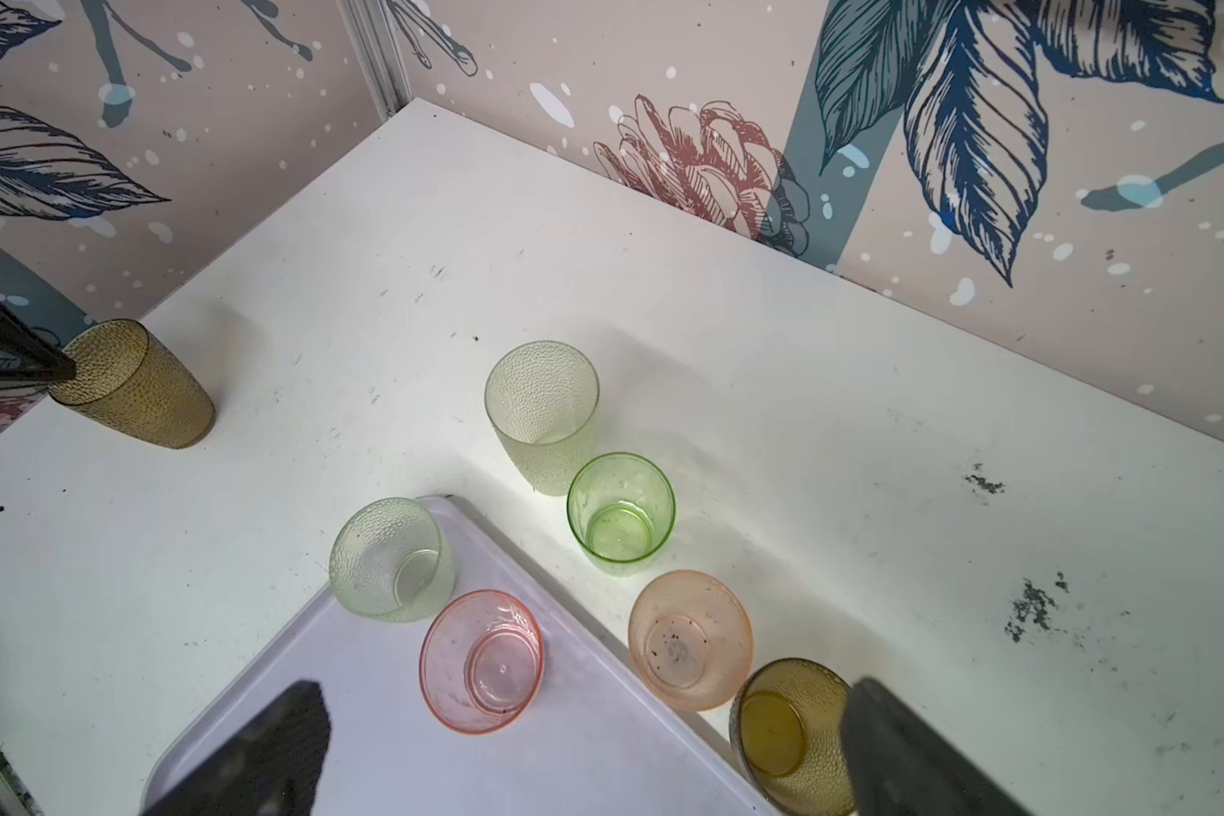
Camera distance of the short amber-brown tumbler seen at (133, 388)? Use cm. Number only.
40.8
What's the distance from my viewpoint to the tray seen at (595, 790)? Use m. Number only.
0.342
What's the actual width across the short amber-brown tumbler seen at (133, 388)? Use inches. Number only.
2.9
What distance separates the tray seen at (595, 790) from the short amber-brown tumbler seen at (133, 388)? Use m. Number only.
0.441
